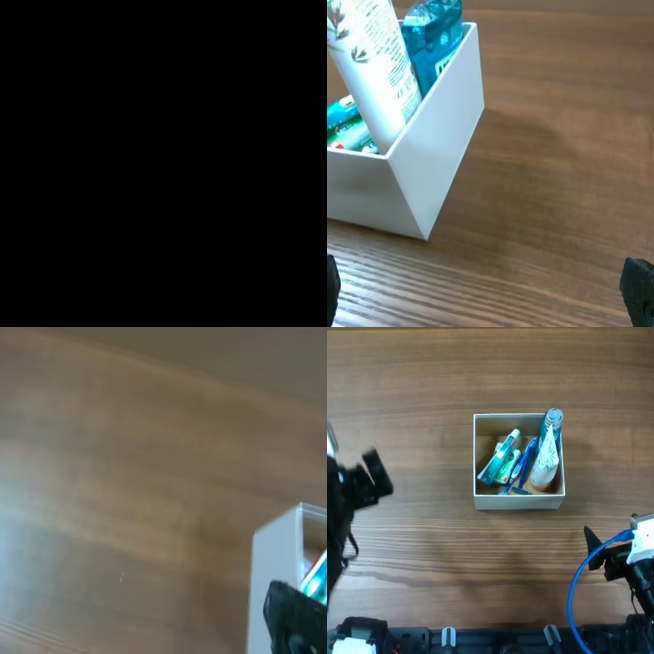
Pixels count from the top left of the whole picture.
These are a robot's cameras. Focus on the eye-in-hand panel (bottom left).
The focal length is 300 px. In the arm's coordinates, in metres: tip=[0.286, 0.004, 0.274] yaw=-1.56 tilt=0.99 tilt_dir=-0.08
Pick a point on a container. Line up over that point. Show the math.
Container: pixel (273, 556)
Spot straight below the gripper: (89, 642)
Gap right in the image ≈ 0.218 m
Gap up in the image ≈ 0.096 m
Image right, in the arm's axes = (cos(yaw), sin(yaw)) = (cos(-1.56), sin(-1.56)) = (0.011, -1.000)
Image up, in the arm's axes = (-sin(yaw), cos(yaw)) = (1.000, 0.011)
Move = gap right × image right + gap up × image up = 0.218 × (0.011, -1.000) + 0.096 × (1.000, 0.011) = (0.098, -0.217) m
New position = tip + move = (0.286, 0.004) + (0.098, -0.217) = (0.384, -0.213) m
Length of the move = √(0.098² + (-0.217)²) = 0.238 m
Lined up already (within 0.02 m)? 0.238 ≥ 0.02, so no
